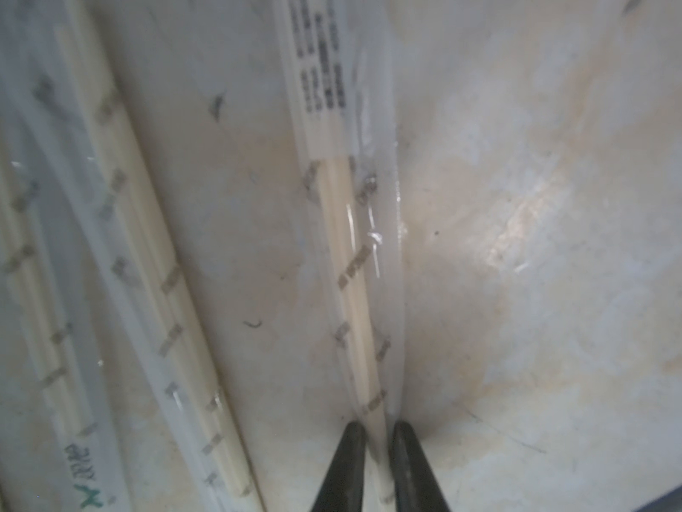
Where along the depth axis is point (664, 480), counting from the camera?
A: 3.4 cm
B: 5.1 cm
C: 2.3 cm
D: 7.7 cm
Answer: D
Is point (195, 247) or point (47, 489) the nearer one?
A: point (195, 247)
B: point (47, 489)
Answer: A
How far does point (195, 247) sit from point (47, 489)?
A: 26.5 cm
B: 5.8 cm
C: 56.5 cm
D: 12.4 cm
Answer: D
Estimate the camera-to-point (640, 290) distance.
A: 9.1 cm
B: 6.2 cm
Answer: B
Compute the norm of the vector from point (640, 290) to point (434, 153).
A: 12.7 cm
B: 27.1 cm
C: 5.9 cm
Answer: C
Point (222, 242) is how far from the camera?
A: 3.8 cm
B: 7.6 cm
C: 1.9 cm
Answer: B
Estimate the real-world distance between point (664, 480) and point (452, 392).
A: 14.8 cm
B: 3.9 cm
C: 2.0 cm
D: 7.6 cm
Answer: D
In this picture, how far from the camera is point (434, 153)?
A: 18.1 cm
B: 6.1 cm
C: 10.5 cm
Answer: B
